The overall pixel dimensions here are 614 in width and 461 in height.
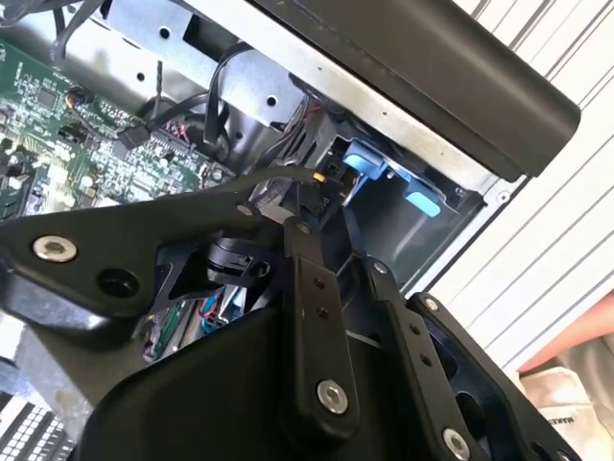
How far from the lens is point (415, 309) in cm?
11.2

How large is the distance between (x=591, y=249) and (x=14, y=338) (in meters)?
0.442

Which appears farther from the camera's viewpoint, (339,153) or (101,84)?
(101,84)

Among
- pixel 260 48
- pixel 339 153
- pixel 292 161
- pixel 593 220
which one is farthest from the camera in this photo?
pixel 593 220

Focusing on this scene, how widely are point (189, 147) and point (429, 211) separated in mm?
195

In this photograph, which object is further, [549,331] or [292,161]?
[549,331]

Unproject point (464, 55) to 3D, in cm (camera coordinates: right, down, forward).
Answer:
(5.5, -6.0, 13.0)

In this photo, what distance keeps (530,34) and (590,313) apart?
0.426 metres

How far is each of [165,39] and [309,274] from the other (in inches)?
6.23

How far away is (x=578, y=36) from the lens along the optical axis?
0.921ft

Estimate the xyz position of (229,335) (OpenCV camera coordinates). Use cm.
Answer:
(-1.5, 2.1, 7.5)

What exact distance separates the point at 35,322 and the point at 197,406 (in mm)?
31

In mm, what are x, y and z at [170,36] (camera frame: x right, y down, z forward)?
(-67, -96, 187)

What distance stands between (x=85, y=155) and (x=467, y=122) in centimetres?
27.6

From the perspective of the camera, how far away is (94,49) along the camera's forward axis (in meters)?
0.270

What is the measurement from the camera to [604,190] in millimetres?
335

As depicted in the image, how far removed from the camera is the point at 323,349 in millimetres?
73

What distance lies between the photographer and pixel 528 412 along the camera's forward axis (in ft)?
0.281

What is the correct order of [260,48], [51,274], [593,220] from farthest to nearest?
[593,220] → [260,48] → [51,274]

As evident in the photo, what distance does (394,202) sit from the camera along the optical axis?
238 millimetres

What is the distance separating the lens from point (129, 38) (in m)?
0.187

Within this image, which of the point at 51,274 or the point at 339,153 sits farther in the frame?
the point at 339,153

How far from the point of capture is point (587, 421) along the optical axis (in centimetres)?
50.5
